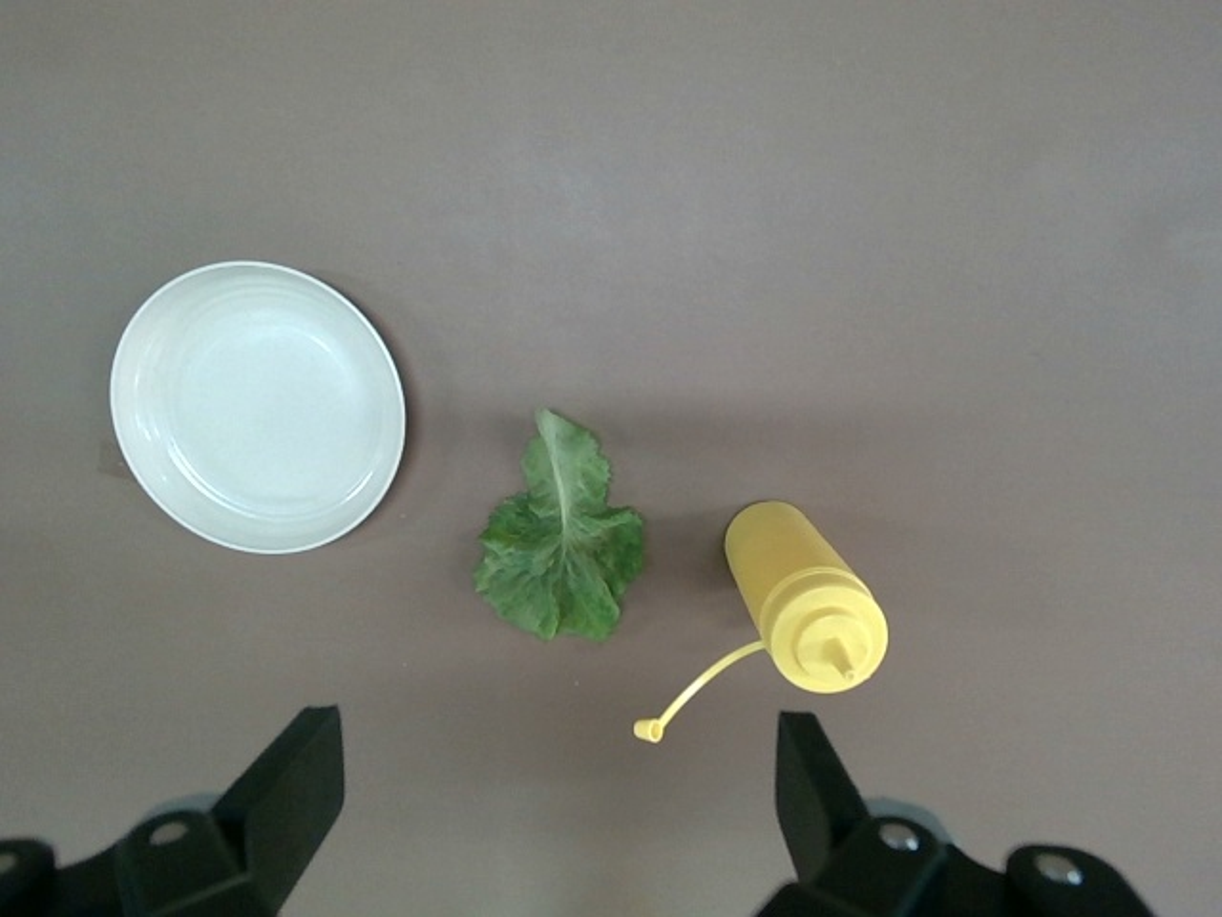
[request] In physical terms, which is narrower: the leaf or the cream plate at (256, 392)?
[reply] leaf
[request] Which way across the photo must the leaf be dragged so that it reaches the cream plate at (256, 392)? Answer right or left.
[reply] left
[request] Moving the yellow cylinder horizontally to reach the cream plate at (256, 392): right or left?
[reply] left
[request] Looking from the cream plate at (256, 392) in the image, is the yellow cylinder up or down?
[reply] down
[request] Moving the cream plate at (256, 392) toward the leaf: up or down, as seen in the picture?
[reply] down
